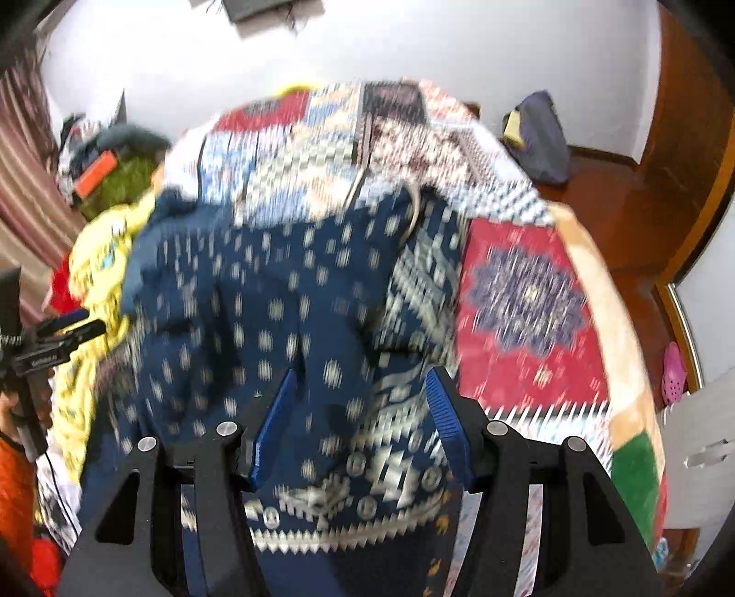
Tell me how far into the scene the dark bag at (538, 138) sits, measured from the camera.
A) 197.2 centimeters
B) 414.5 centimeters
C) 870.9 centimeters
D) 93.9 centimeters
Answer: D
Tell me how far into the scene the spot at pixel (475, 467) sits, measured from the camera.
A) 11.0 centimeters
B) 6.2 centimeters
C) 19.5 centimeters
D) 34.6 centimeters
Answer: B
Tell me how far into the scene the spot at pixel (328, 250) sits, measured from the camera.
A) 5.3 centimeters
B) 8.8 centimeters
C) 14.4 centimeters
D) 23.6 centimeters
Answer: D
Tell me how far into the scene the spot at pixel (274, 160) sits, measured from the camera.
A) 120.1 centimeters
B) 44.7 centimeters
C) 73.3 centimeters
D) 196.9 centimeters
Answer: B
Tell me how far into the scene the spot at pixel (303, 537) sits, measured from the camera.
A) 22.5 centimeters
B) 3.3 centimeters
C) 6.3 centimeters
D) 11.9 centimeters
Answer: D
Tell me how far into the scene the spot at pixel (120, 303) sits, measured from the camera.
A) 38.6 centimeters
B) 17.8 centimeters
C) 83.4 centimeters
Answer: A
